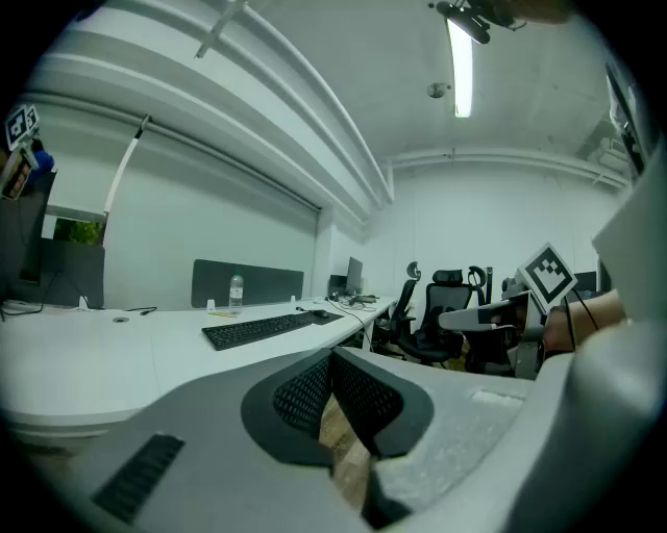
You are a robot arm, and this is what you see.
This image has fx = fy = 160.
What's the camera depth reading for the spot at (340, 300)? No need to be exact.
=> roughly 5 ft
Find the depth of the spot at (240, 293). No need to be exact.
=> roughly 2 ft
The keyboard at (258, 329) from the spot at (435, 182), distance? No need to be exact.
=> roughly 9 ft
Find the distance between the spot at (340, 339) and the camera. No need to be exact.
=> roughly 2 ft
Can you measure the spot at (307, 147) to the spot at (340, 339)? No need to be exact.
=> roughly 5 ft
Tell me how far into the scene the spot at (435, 182) sits, measured from the camera. No need to be exact.
=> roughly 7 ft
What distance is the spot at (368, 273) from the camera at? No need to be exact.
=> roughly 8 ft
Based on this photo, what's the distance between the spot at (368, 273) and the spot at (240, 293)? No need to be exact.
=> roughly 7 ft
